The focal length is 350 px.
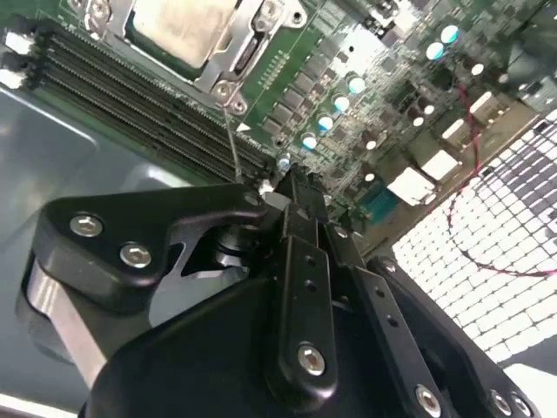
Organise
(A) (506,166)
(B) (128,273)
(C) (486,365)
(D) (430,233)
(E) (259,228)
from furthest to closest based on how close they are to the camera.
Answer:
(D) (430,233), (A) (506,166), (E) (259,228), (C) (486,365), (B) (128,273)

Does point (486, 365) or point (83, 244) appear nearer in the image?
point (83, 244)

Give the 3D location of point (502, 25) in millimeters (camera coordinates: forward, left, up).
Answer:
(171, -113, 91)

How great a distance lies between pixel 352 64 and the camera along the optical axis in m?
0.184

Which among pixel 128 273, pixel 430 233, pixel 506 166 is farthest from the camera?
pixel 430 233

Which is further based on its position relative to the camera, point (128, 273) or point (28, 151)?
point (28, 151)

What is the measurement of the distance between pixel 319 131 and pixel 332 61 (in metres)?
0.040

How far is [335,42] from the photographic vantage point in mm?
177

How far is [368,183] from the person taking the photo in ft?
0.743

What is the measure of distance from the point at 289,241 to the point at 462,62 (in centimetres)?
15.3

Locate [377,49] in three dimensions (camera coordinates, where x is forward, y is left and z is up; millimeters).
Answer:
(179, -52, 82)

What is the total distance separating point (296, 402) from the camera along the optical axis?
2.27 inches

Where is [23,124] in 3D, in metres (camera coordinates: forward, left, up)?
(0.185, 0.138, 0.045)

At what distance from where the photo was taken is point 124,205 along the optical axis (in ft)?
0.265

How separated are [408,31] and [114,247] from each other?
6.83 inches

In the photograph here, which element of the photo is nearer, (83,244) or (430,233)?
(83,244)

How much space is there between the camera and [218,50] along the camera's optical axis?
0.573 feet

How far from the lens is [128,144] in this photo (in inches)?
8.38

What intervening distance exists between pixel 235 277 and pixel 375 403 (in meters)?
0.057

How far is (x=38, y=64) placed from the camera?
0.179 metres

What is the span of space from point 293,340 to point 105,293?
1.44 inches

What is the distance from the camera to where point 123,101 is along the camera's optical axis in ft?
0.645

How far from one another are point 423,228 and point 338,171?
62 millimetres
